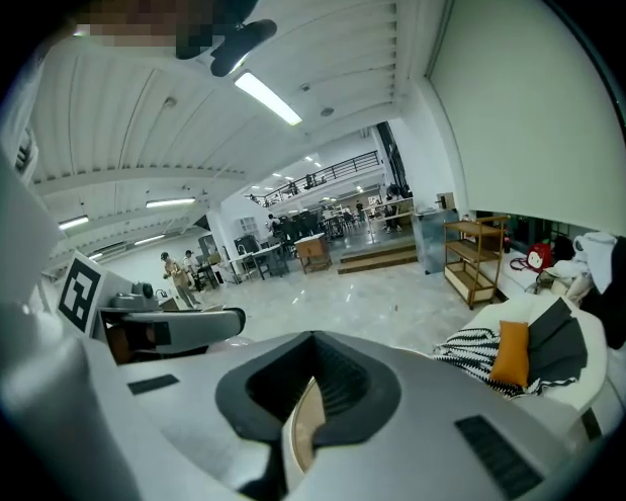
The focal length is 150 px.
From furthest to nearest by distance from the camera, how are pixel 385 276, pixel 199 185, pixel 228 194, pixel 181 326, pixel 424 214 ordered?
pixel 228 194, pixel 199 185, pixel 385 276, pixel 424 214, pixel 181 326

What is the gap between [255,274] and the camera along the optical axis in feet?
14.675

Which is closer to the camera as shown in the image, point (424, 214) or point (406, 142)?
point (424, 214)

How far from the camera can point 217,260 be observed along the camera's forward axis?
4.668 meters

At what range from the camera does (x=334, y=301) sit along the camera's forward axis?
1915 millimetres

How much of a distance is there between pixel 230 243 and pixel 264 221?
135.6 cm

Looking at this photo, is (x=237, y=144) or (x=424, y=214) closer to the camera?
(x=424, y=214)

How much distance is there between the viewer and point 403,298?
147.7 cm

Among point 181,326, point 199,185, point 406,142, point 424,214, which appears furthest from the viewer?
point 199,185

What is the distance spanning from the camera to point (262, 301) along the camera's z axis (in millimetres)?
2582

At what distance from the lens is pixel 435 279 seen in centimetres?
153.0

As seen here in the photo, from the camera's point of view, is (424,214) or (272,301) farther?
(272,301)

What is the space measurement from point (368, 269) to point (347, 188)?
3.061m

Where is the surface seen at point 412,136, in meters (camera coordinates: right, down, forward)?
(1.692, -1.990, 2.018)

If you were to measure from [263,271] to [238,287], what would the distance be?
81.9 centimetres

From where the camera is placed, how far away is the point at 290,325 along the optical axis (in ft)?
5.478

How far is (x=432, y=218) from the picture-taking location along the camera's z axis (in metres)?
1.519

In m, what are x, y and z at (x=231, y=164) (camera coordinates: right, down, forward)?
(-1.685, -1.773, 2.729)

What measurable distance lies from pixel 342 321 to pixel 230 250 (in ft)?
13.247

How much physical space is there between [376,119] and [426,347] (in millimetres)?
3459

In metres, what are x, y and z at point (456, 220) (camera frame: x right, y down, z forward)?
(1.689, -0.371, 1.393)

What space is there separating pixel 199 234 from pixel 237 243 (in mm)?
1892

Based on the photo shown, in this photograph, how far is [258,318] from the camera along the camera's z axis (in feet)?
6.612
